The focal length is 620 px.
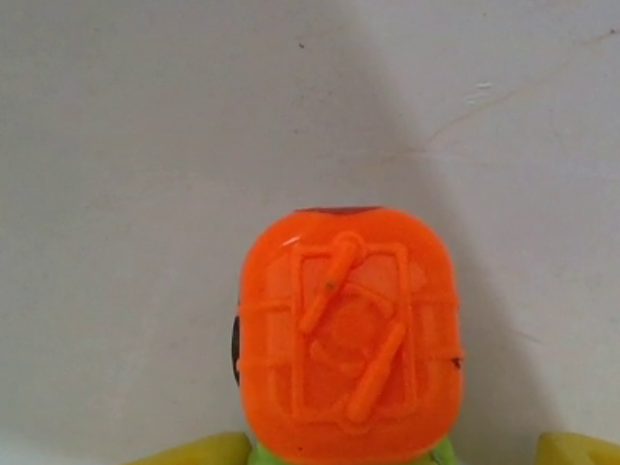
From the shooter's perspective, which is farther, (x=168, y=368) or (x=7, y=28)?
(x=7, y=28)

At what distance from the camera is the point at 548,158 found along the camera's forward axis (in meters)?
0.104

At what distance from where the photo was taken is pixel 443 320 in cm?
6.8

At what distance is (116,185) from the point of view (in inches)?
4.50

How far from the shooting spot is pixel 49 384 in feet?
0.351

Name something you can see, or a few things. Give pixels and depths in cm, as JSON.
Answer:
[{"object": "orange-topped green car", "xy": [351, 345], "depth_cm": 6.5}]

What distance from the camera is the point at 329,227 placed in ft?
0.230

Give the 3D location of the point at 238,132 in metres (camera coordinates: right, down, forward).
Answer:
(-0.013, -0.018, 0.114)

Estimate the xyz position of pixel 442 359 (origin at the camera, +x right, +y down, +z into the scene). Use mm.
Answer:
(15, 14, 67)

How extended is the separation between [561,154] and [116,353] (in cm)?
8.3

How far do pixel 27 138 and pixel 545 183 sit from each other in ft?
0.309

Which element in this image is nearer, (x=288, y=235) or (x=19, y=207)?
(x=288, y=235)

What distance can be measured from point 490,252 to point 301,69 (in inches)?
1.90

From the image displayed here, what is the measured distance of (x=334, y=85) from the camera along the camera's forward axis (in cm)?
11.3

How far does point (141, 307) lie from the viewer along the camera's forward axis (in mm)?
108

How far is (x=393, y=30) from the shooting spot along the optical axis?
114mm

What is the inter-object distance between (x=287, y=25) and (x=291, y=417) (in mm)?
79

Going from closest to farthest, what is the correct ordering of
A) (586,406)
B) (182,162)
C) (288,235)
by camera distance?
(288,235) < (586,406) < (182,162)
